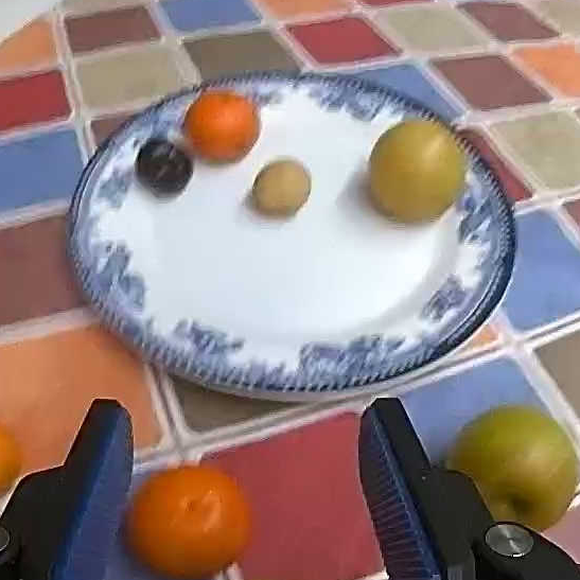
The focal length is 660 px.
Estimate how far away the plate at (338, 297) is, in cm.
31.7
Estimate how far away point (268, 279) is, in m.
0.298
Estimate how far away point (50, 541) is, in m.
0.079
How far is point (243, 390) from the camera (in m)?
0.247
